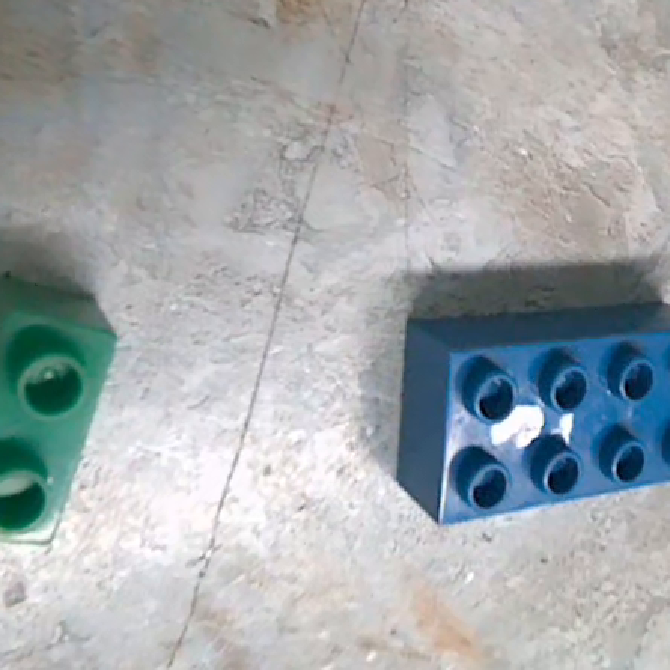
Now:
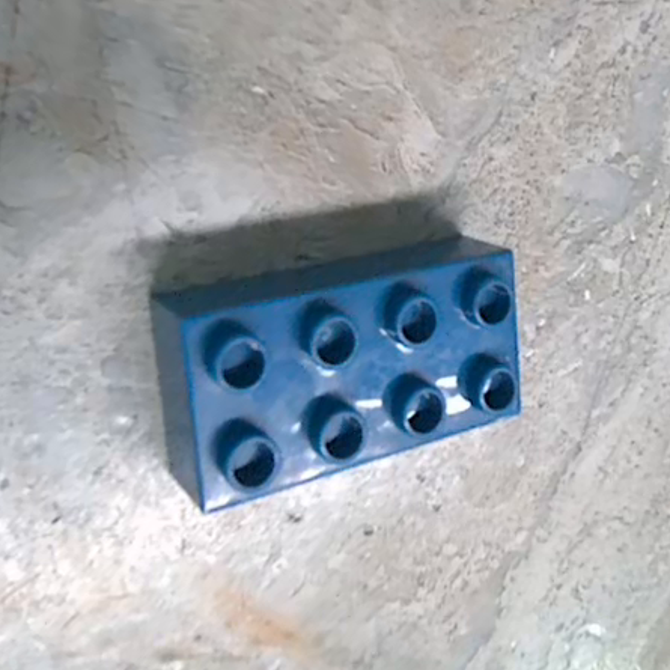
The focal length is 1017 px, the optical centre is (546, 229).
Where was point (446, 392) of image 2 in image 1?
[647, 446]
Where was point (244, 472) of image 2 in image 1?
[480, 494]
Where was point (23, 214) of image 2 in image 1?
[322, 236]
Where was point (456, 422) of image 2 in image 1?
[651, 475]
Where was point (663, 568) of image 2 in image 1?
out of view
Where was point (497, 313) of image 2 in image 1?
out of view
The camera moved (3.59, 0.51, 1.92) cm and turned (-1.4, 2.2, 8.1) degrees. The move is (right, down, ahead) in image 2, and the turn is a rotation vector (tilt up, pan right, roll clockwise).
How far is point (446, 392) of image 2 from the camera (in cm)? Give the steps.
Match in image 1: (647, 446)
Lens distortion: small, but non-square pixels can throw off triangulation
Depth by eye ≈ 18.8 cm
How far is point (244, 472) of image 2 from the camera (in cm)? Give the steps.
Match in image 1: (480, 494)
Lens distortion: small, but non-square pixels can throw off triangulation
Depth by eye ≈ 16.7 cm
